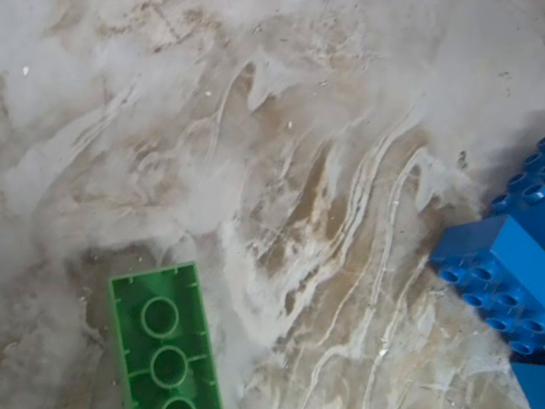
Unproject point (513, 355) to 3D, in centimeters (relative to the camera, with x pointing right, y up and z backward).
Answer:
(11.2, -7.0, -23.5)

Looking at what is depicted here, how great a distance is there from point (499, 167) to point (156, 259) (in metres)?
0.188

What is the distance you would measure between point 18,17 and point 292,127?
0.409 feet

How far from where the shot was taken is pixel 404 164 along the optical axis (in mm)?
230

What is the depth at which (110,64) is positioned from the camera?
17.3cm

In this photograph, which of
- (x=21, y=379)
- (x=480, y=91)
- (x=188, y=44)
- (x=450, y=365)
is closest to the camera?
(x=21, y=379)

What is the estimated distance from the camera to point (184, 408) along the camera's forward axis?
14.1 centimetres

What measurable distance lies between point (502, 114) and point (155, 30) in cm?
18.9

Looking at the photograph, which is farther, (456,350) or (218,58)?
(456,350)

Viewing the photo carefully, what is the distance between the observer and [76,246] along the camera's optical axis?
152 mm

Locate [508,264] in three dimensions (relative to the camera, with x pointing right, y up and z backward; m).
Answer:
(0.092, -0.024, -0.200)

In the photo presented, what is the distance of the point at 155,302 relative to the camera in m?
0.143

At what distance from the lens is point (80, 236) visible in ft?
0.502

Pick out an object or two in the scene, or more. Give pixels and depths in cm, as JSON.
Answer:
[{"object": "long green lego", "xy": [170, 370], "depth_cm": 14.2}]

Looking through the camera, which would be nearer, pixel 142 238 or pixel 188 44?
pixel 142 238

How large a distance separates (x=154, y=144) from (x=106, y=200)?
0.030 m

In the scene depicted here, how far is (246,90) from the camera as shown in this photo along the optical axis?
0.199 metres

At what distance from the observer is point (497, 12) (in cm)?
28.1
